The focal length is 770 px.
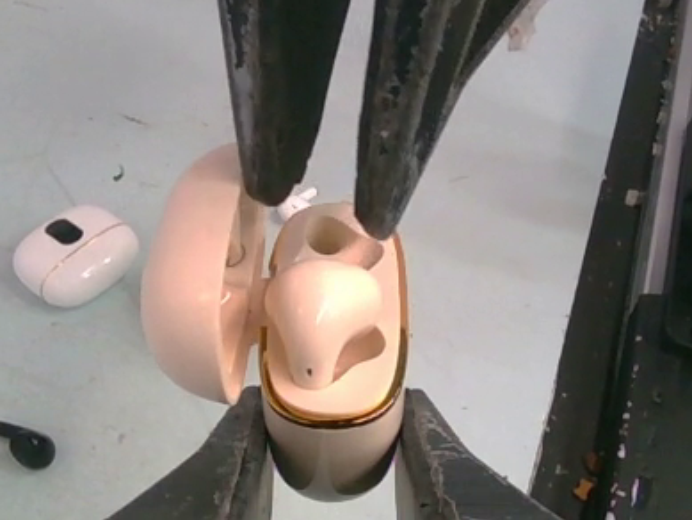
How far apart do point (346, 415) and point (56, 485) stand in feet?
0.77

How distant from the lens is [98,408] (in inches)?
12.79

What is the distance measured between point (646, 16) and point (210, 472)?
608 millimetres

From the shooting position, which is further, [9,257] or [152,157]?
[152,157]

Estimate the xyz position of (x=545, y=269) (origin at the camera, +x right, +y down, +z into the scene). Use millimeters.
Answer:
(105, 5, 404)

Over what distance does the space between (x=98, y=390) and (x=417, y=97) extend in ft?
0.89

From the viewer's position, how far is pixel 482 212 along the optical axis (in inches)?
16.87

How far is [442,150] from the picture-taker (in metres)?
0.46

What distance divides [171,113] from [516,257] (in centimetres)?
21.8

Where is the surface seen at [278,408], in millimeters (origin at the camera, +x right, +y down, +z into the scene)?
(-10, 22, 111)

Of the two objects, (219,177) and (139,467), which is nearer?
(219,177)

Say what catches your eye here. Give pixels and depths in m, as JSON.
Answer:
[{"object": "cream charging case", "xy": [333, 456], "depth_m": 0.112}, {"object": "closed white case", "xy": [75, 255], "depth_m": 0.350}, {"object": "black earbud", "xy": [22, 444], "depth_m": 0.298}]

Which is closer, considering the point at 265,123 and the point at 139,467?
the point at 265,123

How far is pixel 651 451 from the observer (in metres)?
0.33

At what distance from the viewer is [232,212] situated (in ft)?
0.38

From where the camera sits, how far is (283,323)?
11.2cm

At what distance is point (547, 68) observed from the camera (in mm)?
528

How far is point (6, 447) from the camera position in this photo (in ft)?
1.02
